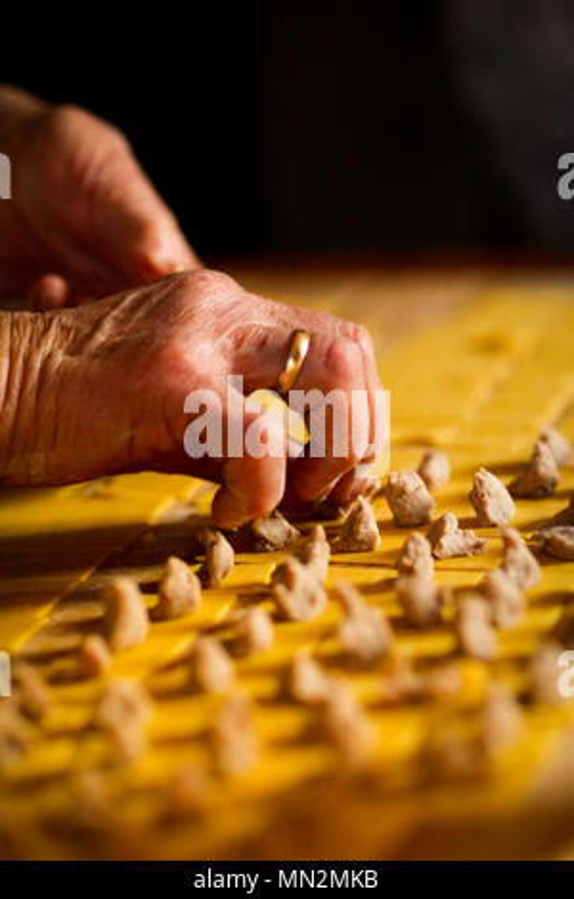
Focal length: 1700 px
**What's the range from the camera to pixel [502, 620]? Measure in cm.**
41.4

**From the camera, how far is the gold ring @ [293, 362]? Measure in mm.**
455

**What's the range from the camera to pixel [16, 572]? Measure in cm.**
47.2

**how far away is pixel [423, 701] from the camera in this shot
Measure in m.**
0.389

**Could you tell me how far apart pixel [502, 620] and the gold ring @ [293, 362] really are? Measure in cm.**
9.2

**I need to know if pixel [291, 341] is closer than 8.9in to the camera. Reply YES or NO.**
NO

